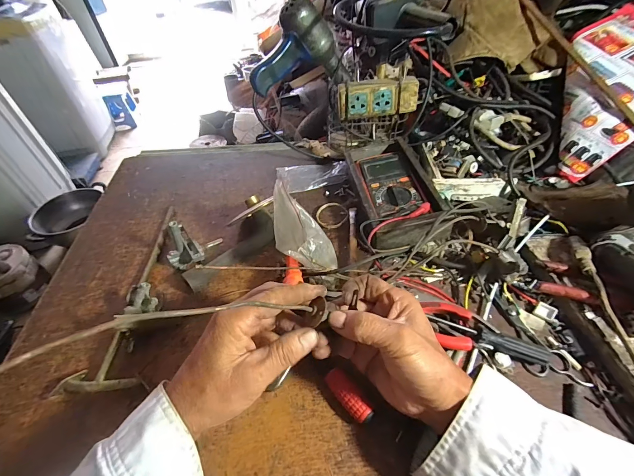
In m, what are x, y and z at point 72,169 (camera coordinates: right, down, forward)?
(-1.450, -0.404, 1.838)

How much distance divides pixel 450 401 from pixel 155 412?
22.3 centimetres

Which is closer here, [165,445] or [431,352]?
[165,445]

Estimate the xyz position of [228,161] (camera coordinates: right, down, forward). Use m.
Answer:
(-0.175, -0.149, 0.614)

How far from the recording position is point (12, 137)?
1355 mm

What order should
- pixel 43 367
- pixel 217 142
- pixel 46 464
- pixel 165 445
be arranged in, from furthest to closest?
pixel 217 142 → pixel 43 367 → pixel 46 464 → pixel 165 445

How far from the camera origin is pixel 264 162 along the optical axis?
23.98 inches

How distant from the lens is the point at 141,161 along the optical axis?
615 millimetres

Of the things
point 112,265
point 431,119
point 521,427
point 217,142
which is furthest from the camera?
point 217,142

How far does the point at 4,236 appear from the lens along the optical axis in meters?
1.293

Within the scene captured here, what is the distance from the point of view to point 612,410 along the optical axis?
0.322 metres

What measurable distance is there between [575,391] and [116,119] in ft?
9.513

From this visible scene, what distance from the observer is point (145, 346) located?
361 millimetres

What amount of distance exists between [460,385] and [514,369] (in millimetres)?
137

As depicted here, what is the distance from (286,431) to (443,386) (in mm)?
157

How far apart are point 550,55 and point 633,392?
564 millimetres

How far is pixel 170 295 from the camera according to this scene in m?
0.401

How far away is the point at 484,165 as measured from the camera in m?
0.537

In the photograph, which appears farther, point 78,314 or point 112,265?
point 112,265

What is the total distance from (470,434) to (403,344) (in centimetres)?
8.0

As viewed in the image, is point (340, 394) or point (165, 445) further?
point (340, 394)

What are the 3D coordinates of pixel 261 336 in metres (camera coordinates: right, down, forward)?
(-0.054, 0.095, 0.303)

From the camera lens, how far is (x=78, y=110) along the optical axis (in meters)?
1.835
